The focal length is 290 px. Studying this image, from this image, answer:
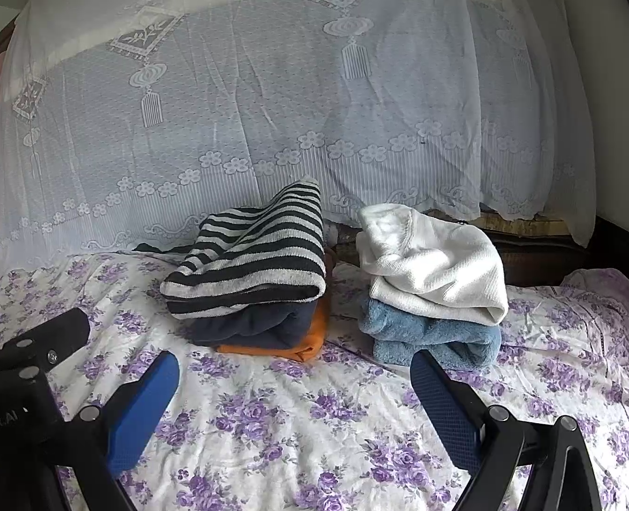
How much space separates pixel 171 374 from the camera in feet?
0.321

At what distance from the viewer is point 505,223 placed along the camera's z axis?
1.775ft

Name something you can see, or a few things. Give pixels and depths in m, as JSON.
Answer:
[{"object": "rumpled white ribbed knit garment", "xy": [430, 262], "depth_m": 0.280}, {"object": "fluffy light-blue folded garment", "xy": [434, 339], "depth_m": 0.289}, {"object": "black-and-white striped knit garment", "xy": [257, 262], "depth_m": 0.284}, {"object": "orange garment", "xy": [301, 344], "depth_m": 0.322}]

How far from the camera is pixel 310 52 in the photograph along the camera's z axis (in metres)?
0.476

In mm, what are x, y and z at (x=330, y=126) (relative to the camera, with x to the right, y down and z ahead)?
(34, -250, 520)

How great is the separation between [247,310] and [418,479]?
0.244 metres

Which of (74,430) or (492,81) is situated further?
(492,81)

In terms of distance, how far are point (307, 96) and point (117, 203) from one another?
51.3 cm

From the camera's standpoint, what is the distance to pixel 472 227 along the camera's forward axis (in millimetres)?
363

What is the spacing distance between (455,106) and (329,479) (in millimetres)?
602

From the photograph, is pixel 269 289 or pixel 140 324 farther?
pixel 140 324

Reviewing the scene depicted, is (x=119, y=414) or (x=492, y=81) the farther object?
(x=492, y=81)

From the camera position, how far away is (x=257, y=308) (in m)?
0.300

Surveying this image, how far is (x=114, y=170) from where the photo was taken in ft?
1.827

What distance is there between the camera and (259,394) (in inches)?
10.78

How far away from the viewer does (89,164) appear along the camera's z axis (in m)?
0.540

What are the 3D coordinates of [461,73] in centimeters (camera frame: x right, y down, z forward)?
(29.4, -36.1, 43.1)

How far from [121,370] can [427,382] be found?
1.133ft
